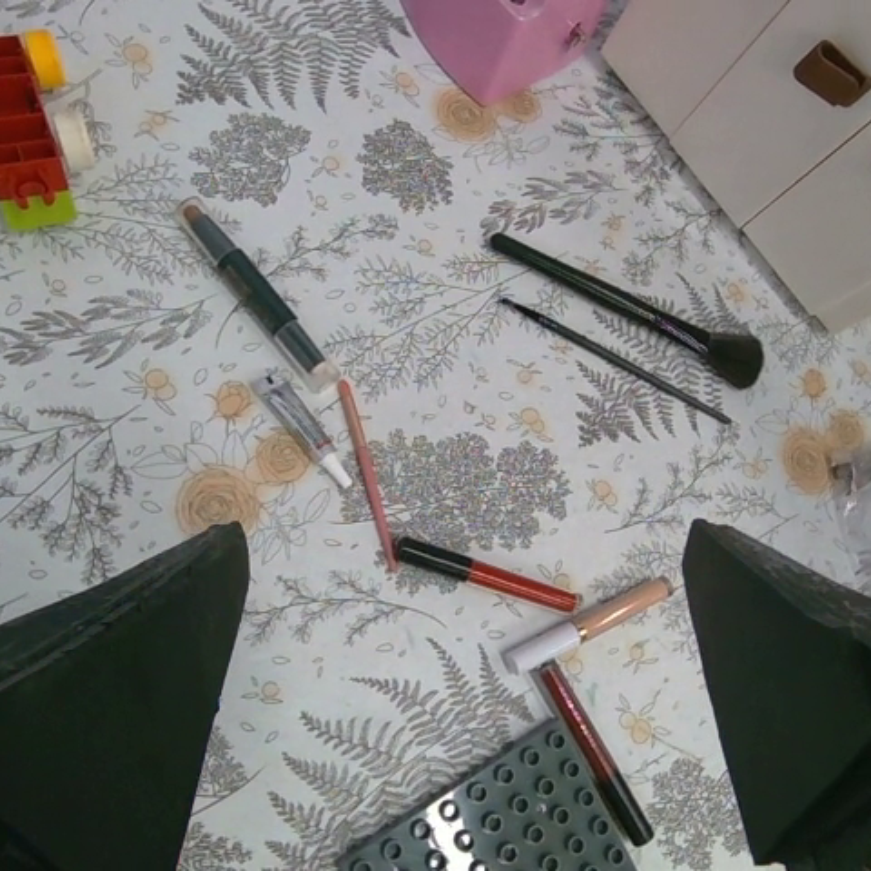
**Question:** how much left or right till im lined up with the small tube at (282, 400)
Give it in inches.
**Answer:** 3.9 in left or so.

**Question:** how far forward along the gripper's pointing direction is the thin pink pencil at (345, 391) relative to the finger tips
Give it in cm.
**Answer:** That'd be 21.1 cm.

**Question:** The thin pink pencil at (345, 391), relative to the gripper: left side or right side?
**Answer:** Should be left.

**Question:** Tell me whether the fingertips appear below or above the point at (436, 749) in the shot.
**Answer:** In the shot, the fingertips are above the point at (436, 749).

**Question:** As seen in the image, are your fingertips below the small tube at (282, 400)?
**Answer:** Yes.

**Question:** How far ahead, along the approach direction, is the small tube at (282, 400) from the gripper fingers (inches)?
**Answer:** 7.7 in.

